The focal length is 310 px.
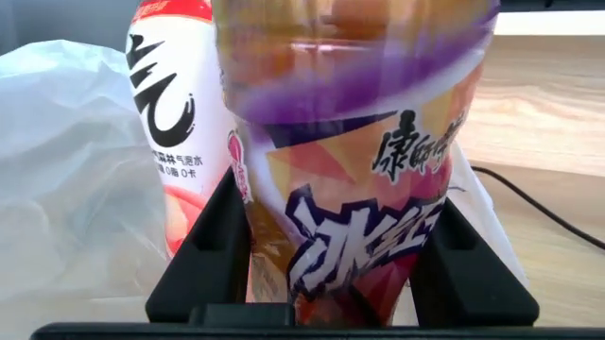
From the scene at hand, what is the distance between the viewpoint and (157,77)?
117 mm

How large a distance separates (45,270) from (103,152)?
0.077 metres

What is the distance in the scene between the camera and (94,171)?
20.7 cm

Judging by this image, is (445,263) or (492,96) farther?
(492,96)

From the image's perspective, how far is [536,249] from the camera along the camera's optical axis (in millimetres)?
257

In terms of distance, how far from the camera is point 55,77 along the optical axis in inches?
5.88

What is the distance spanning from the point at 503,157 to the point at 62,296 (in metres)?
0.470

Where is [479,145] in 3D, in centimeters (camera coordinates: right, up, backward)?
(23.4, 3.1, -41.3)

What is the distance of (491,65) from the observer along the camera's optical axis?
37.3 centimetres

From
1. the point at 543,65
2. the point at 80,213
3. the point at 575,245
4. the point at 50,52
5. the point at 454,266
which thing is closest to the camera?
the point at 454,266

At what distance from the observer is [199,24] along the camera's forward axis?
4.45 inches

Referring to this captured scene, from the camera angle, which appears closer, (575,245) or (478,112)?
(575,245)

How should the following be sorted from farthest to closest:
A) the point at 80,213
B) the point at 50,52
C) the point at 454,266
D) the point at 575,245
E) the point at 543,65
the point at 543,65
the point at 575,245
the point at 80,213
the point at 50,52
the point at 454,266

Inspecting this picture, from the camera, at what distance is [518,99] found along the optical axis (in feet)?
1.246

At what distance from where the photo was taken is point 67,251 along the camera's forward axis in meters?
0.195

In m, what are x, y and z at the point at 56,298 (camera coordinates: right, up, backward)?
(-0.143, -0.076, -0.181)

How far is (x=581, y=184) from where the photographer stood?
358mm

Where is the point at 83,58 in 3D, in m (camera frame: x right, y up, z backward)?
(-0.108, 0.055, -0.153)

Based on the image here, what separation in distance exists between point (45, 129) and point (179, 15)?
11.8 centimetres

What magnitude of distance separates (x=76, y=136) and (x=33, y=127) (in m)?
0.025

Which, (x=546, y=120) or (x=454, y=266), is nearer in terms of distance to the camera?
(x=454, y=266)

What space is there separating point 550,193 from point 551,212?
5.0 centimetres

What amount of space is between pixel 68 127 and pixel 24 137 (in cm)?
2.1
